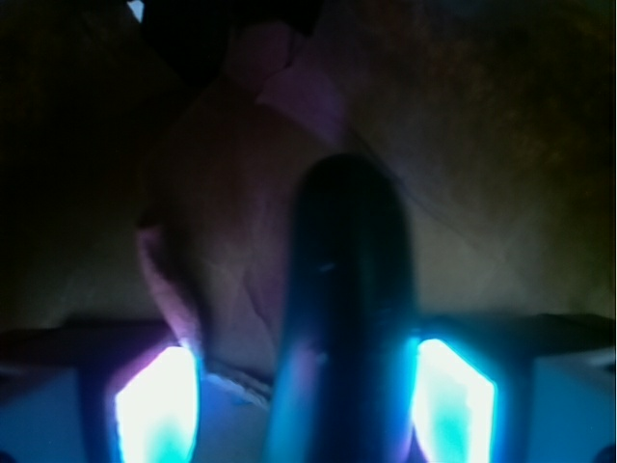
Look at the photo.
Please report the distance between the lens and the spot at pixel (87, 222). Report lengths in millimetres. 67 millimetres
